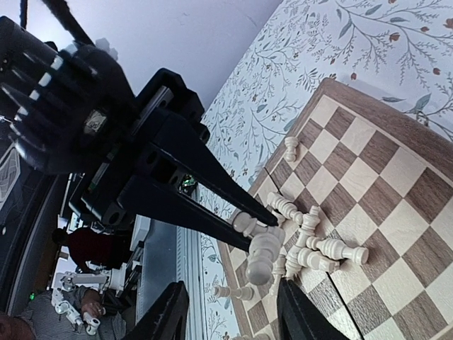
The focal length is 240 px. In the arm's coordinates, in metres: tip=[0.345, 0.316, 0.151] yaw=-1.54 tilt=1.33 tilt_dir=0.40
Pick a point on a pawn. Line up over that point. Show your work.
Pawn: pixel (291, 142)
Going straight down, the gripper lands at: (363, 292)
Offset right in the picture ≈ -0.029 m
Offset up in the picture ≈ 0.174 m
Picture right, in the arm's axes = (cos(yaw), sin(yaw)) = (cos(-1.54), sin(-1.54)) = (0.031, -1.000)
Picture up, in the arm's axes = (-sin(yaw), cos(yaw)) = (1.000, 0.031)
Move = offset right · picture right + offset up · picture up = -0.029 · (0.031, -1.000) + 0.174 · (1.000, 0.031) = (0.173, 0.034) m
New position = tip + move = (0.345, 0.316) + (0.173, 0.034) = (0.518, 0.350) m
Distance to move = √(0.173² + 0.034²) = 0.176 m
Lined up already (within 0.02 m)? 0.176 ≥ 0.02, so no
